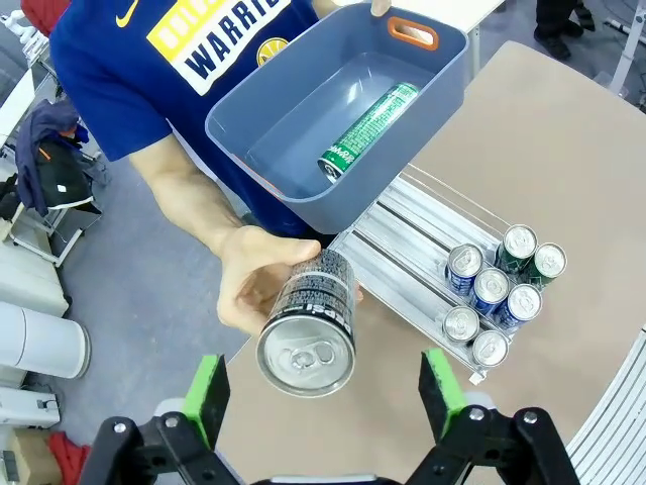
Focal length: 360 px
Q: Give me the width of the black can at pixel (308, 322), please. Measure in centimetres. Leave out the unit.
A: 4.5
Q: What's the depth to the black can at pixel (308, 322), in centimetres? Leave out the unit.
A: 18.2
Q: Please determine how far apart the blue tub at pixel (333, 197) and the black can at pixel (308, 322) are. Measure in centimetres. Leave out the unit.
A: 16.7
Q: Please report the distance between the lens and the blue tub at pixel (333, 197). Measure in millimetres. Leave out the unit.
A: 327
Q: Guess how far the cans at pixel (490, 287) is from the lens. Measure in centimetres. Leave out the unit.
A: 46.9
